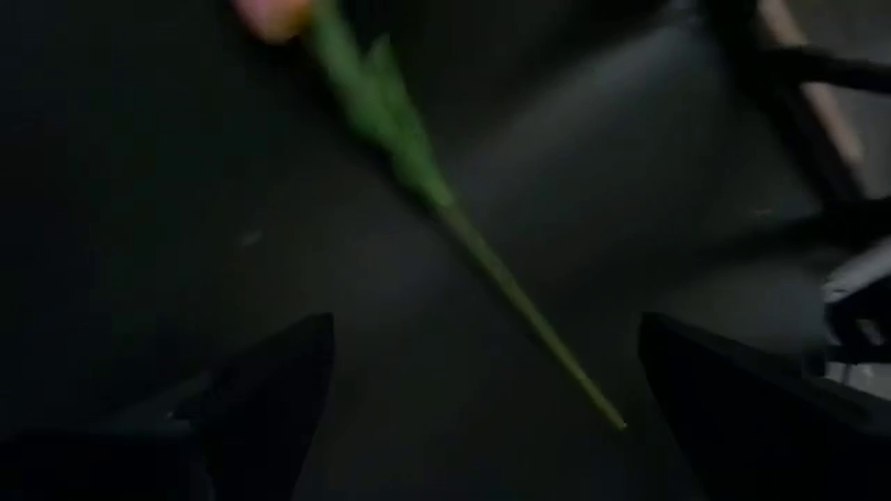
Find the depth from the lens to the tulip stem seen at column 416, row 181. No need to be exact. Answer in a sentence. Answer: In camera coordinates, the tulip stem seen at column 416, row 181 has a depth of 238 mm.
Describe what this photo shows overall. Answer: A single flower with a pink and orange bloom and a long green stem lies across a dark surface. Two black gripper fingers reach in from the bottom of the view, and some dark and pale objects are partly visible at the right edge. The picture is dim and somewhat blurry.
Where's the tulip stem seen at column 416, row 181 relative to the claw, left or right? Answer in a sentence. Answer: To center on the tulip stem seen at column 416, row 181, the arm must translate left.
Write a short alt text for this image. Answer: A long-stemmed flower rests on a dark surface in front of a robot gripper's black fingers.
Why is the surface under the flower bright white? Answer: It isn't white; the surface under the flower is dark, close to black.
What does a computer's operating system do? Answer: It manages the computer's hardware and lets other programs run on it.
